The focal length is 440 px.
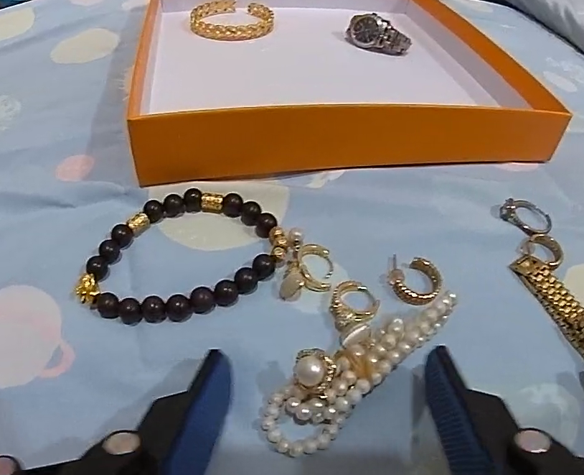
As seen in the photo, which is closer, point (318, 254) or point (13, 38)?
point (318, 254)

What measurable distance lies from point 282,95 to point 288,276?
0.12m

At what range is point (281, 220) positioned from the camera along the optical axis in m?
0.17

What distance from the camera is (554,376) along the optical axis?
12.9cm

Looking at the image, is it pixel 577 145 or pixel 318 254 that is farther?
pixel 577 145

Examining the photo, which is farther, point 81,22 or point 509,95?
point 81,22

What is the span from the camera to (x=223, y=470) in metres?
0.11

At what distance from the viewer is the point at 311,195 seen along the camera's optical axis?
176mm

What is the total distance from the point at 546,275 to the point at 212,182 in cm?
13.9

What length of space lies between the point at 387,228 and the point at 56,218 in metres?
0.13

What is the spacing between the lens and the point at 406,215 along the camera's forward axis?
0.17 metres

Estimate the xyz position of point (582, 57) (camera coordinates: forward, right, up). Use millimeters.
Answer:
(347, 288, 183)

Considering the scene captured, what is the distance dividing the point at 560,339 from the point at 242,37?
0.822ft

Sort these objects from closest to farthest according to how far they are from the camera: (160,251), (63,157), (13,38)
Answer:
1. (160,251)
2. (63,157)
3. (13,38)

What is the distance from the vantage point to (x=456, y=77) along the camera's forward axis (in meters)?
0.26

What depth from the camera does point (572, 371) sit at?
0.13m

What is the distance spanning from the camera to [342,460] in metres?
0.11

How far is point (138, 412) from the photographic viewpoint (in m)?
0.12

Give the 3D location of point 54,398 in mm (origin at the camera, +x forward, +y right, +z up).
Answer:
(115, -73, -48)

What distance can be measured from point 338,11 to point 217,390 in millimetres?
310

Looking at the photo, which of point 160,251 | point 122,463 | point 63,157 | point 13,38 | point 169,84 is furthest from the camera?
point 13,38

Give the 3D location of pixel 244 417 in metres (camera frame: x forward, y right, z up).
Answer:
(0.118, -0.014, -0.051)

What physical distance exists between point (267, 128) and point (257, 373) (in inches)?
3.44
